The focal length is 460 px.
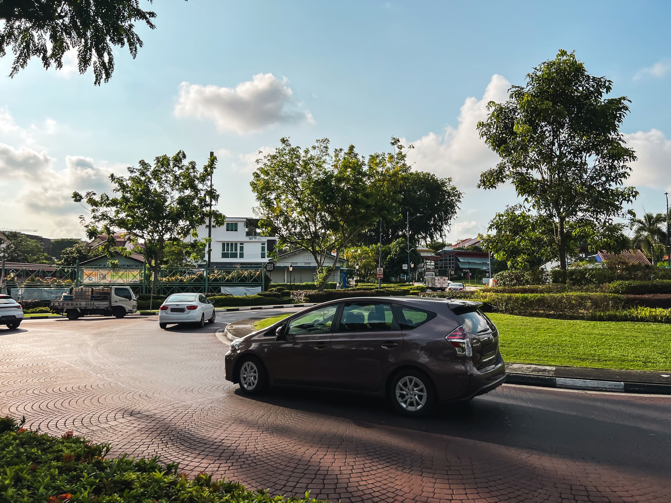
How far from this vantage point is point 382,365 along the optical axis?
19.5 ft

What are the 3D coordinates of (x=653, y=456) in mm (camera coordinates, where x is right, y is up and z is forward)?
(3081, -1991, 4449)

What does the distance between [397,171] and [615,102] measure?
470 inches

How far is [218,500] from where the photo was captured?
2992mm

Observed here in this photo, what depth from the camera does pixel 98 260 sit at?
2143 inches

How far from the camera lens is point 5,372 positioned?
8.98 m

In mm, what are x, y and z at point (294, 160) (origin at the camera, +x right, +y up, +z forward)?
(-2409, 5361, 27047)

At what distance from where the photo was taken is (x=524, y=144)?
19.4 metres

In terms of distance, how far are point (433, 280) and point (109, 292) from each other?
21.0 metres

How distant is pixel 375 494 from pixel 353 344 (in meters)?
2.62

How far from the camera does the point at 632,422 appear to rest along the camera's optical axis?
18.5ft

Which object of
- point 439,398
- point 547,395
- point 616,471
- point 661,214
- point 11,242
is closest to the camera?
point 616,471

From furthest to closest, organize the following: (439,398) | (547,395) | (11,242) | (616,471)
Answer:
(11,242) > (547,395) > (439,398) > (616,471)

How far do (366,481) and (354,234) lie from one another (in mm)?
24888

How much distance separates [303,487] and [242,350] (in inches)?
146

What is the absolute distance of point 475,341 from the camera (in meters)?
5.79

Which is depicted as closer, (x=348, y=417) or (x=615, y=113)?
(x=348, y=417)

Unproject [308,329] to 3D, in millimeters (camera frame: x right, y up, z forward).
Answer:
(-397, -1145, 6758)

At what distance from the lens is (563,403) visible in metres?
6.58

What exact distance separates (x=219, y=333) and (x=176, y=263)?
86.9ft

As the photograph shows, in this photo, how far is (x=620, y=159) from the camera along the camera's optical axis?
1811 cm

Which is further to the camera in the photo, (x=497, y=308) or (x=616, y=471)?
(x=497, y=308)

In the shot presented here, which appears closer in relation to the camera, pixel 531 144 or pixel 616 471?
pixel 616 471
